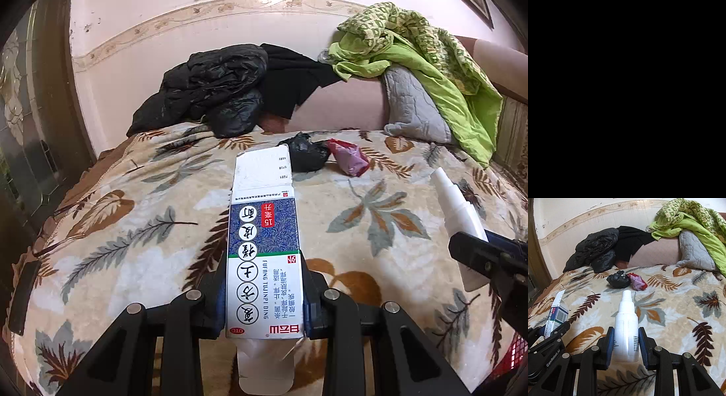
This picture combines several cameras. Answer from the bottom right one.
Compare the depth of the white spray bottle at x=626, y=329 and the pink wrapper at x=637, y=282. Which is farther? Answer: the pink wrapper
Which one is closer to the lens, the black crumpled bag at x=618, y=281 or the leaf-patterned bed blanket at x=683, y=308, in this image? Answer: the leaf-patterned bed blanket
Let me know the depth of the spot at x=675, y=267. Report lengths in cm. Answer: 52.8cm
how far the black crumpled bag at x=618, y=281 from the spot at x=574, y=248
Report lengths in cm. Answer: 84.9cm
Say the depth of the spot at x=574, y=248. Report lengths in cm. Answer: 85.8cm
Of the two, the spot at x=560, y=309 and the spot at x=631, y=275, which is closest to the camera? Answer: the spot at x=560, y=309
